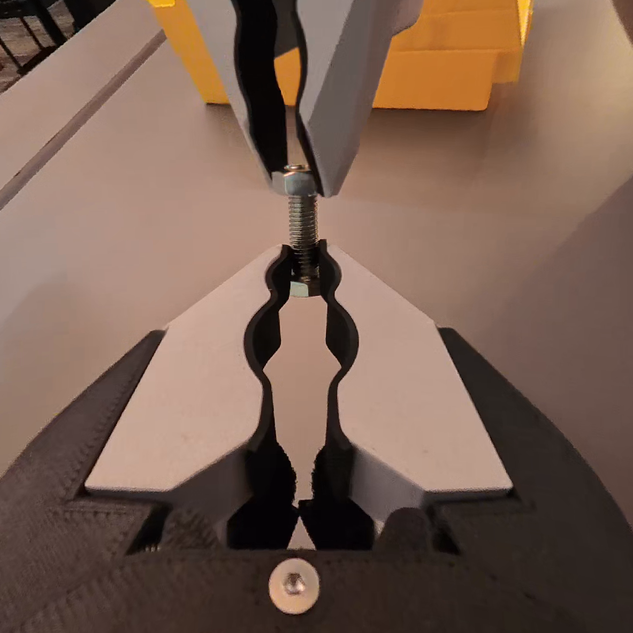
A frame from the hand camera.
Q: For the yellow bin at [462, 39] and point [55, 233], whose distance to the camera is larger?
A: Point [55, 233].
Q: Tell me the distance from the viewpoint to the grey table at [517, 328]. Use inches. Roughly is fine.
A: Approx. 9 in.
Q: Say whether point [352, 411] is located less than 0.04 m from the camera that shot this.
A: No.
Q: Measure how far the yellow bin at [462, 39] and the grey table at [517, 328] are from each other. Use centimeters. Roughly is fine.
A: Approx. 21 cm.
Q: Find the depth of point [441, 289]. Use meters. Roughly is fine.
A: Approx. 0.25 m.
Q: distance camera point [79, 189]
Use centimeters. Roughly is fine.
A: Approx. 37 cm.
